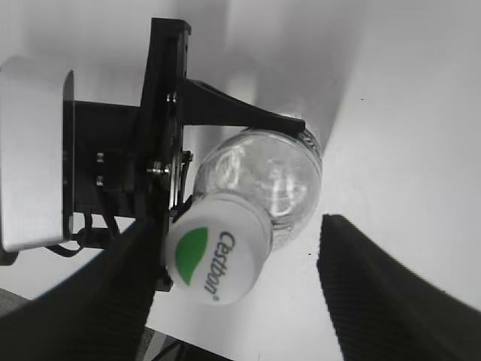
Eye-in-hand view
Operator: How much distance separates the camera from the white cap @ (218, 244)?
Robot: About 9.9 centimetres.
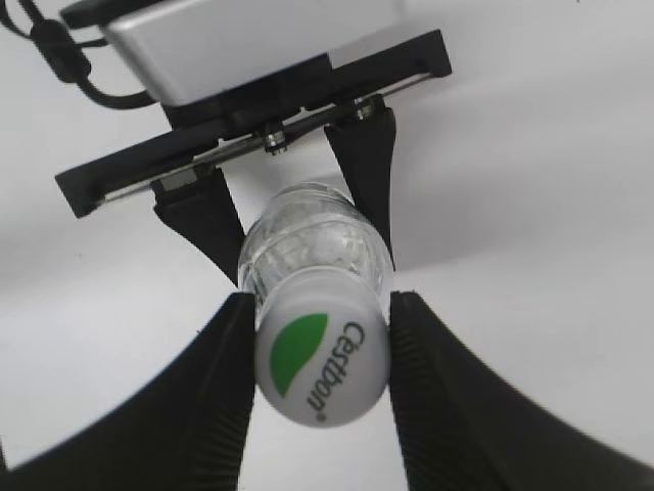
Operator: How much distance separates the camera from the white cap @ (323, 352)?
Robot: About 10.6 centimetres.
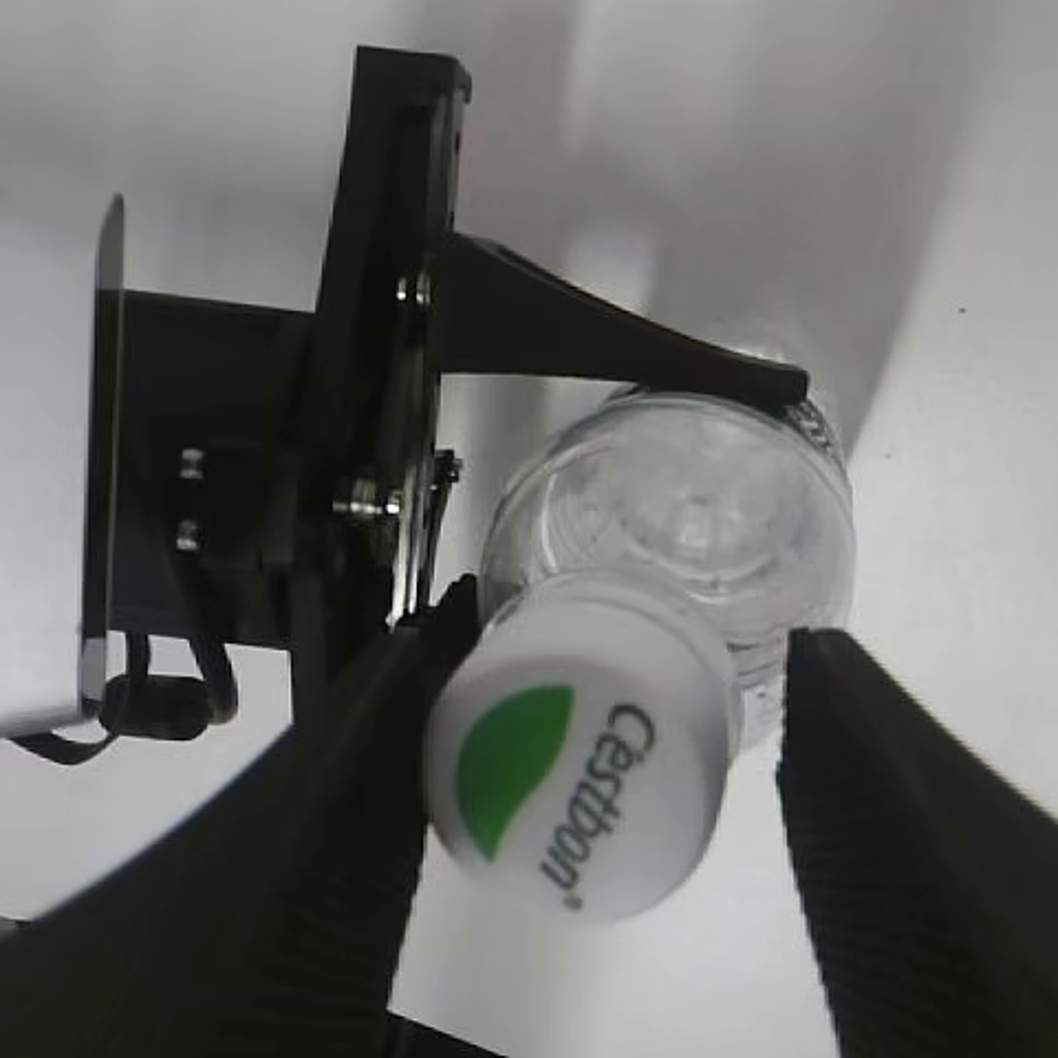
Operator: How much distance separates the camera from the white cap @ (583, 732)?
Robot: About 10.0 centimetres.
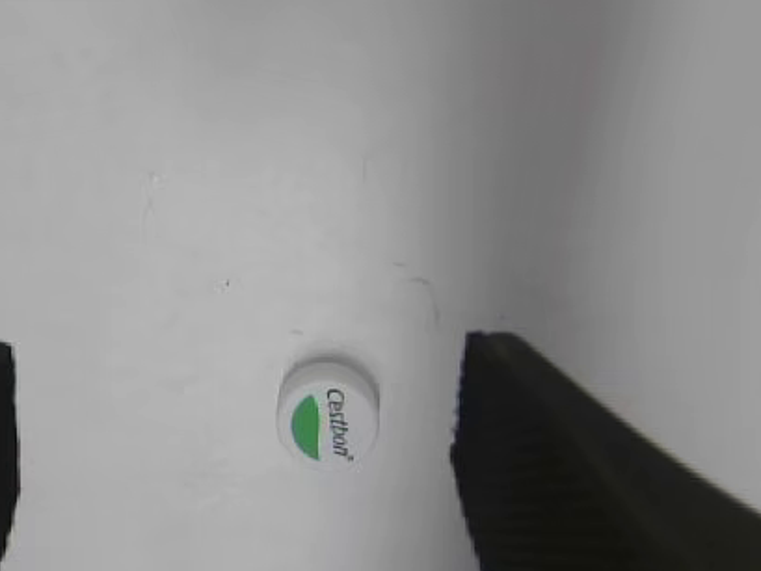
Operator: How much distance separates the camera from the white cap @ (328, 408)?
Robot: About 28.0 centimetres.
